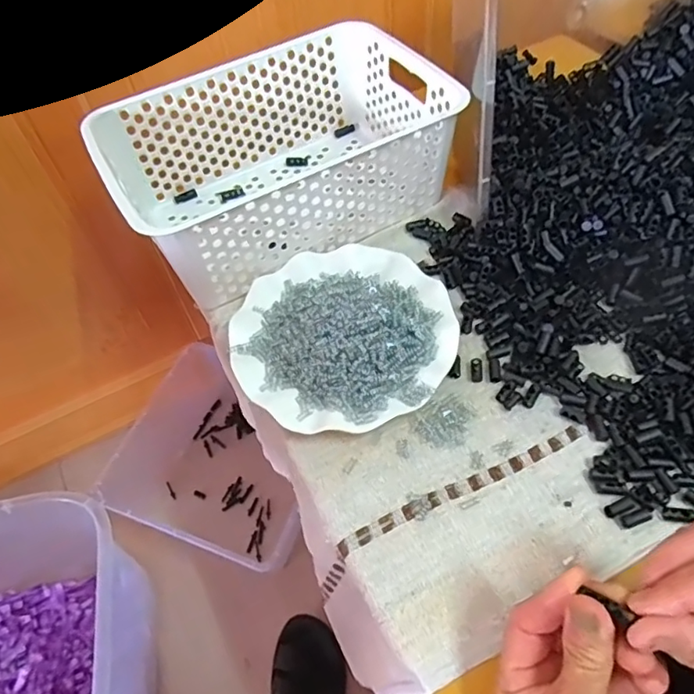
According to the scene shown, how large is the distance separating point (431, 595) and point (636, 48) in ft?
1.816

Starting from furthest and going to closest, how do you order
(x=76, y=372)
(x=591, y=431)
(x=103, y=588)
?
(x=76, y=372)
(x=103, y=588)
(x=591, y=431)

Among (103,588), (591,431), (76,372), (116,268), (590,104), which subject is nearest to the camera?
(591,431)

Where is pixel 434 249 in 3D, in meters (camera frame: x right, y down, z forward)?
(0.083, -0.093, 0.524)

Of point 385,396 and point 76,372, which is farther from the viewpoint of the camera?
point 76,372

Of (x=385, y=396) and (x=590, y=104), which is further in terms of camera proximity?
(x=590, y=104)

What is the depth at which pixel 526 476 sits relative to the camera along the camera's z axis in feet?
1.291

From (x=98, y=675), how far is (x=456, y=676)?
42.1 cm

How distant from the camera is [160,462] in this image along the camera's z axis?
926 mm

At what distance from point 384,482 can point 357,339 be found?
10.8cm

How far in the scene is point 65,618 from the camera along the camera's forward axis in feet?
2.609

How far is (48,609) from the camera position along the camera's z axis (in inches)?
31.68

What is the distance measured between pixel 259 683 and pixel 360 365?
24.27 inches

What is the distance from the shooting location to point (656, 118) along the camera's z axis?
531mm

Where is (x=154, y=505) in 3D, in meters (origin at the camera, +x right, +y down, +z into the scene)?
(-0.315, 0.259, 0.899)

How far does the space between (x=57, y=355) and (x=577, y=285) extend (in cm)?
71.1

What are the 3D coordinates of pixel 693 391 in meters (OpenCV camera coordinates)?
(0.253, 0.033, 0.402)

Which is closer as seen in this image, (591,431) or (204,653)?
(591,431)

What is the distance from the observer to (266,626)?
830mm

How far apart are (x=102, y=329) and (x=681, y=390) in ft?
2.424

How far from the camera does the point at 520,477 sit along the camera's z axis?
394mm

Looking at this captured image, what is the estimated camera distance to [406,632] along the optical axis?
0.341 metres

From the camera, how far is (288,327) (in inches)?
17.86
